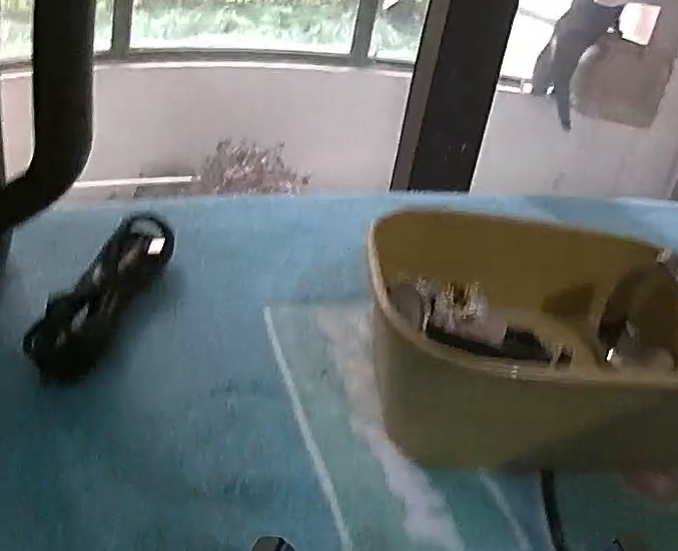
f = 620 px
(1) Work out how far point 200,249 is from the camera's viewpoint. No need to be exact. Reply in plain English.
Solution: The distance between the lens and point 200,249 is 33cm.
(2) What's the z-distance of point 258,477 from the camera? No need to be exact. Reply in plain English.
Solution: In this image, the depth of point 258,477 is roughly 20cm.
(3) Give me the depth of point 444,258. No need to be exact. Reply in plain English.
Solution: From the lens, point 444,258 is about 28cm away.
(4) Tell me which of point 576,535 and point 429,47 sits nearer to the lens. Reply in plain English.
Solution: Of the two, point 576,535 and point 429,47, the one nearest the camera is point 576,535.
